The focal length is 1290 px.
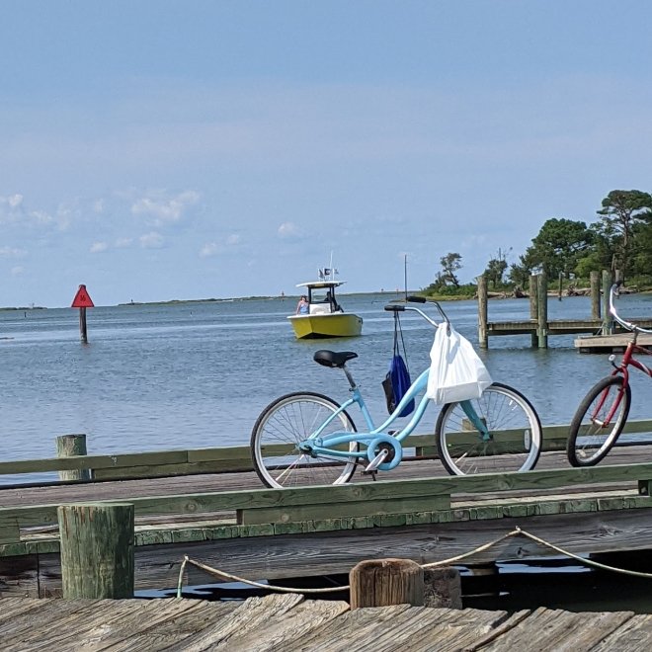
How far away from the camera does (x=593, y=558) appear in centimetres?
984

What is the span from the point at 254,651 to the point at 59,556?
269 centimetres

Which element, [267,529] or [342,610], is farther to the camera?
[267,529]

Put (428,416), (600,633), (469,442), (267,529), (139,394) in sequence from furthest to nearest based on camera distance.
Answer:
(139,394), (428,416), (469,442), (267,529), (600,633)

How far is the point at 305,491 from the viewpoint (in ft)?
25.0

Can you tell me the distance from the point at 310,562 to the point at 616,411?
8.71ft

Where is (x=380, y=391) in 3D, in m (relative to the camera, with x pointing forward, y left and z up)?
(30.97, -1.31, -1.57)

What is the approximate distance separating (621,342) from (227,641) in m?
28.1

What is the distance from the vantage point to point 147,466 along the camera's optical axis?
9.93 m

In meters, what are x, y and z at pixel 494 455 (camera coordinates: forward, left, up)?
(10.02, -1.30, -1.01)

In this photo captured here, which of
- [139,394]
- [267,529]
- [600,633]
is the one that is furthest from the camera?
[139,394]

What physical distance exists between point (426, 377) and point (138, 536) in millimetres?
2087

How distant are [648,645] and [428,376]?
3544 millimetres

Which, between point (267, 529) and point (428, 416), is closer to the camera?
point (267, 529)

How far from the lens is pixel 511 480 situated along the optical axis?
7836 millimetres

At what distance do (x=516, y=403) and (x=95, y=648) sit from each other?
4.11m

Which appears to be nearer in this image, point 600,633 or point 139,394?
point 600,633

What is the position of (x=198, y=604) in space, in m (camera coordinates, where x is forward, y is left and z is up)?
(5.65, 0.56, -1.21)

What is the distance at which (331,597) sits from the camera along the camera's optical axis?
29.2ft

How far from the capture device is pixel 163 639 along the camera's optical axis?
519cm

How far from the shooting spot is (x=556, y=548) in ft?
25.3

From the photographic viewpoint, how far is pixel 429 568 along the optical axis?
22.2ft

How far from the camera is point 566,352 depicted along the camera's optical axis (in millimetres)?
43062
